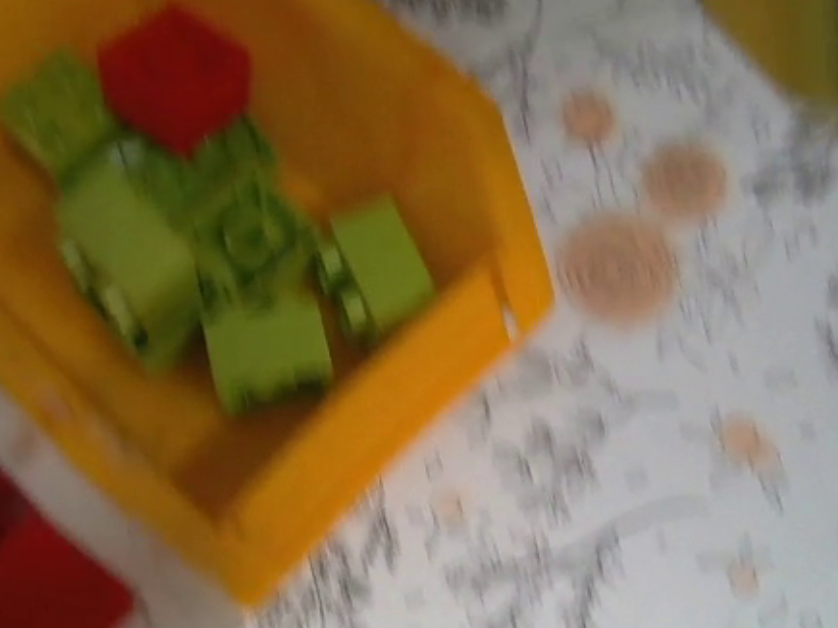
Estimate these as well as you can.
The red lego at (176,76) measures 1.6 in across.
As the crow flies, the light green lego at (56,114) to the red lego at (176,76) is 1.6 in.
